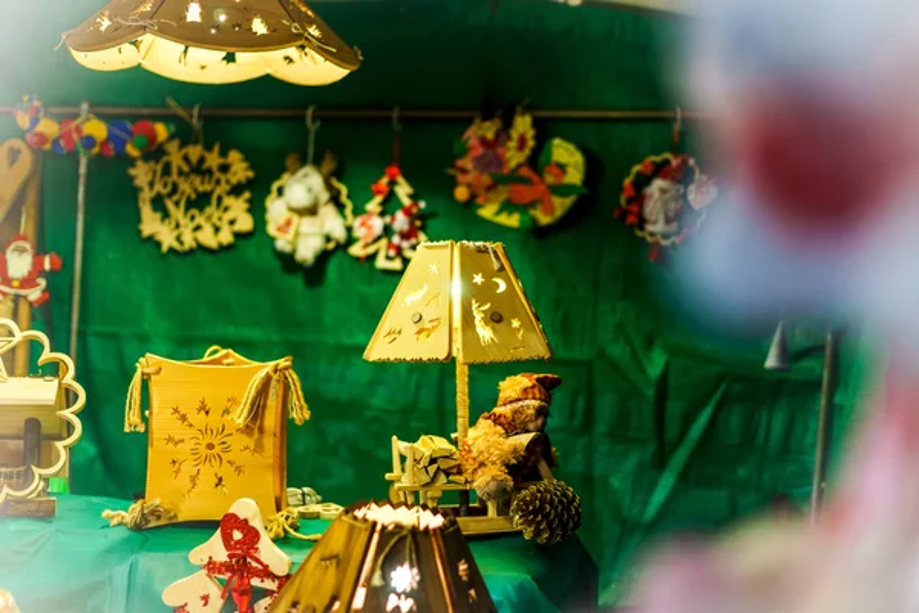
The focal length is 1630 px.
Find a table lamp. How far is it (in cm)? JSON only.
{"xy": [457, 327], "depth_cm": 166.9}
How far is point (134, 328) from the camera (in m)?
2.480
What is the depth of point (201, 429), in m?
1.692
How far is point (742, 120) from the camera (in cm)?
90.9
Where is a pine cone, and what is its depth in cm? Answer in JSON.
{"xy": [547, 512], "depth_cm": 164.7}
